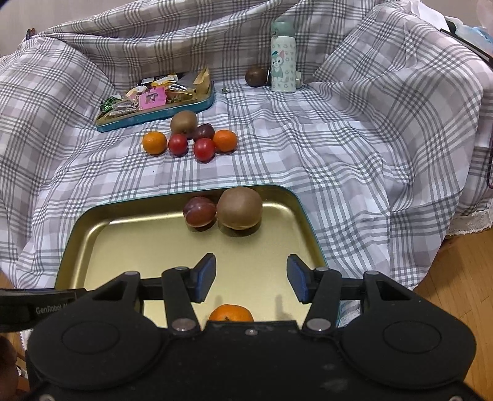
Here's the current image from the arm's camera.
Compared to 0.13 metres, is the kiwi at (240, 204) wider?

Nope.

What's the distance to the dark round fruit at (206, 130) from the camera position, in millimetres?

367 millimetres.

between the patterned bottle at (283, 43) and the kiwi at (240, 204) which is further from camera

The patterned bottle.

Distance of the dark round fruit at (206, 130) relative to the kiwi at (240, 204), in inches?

6.8 inches.

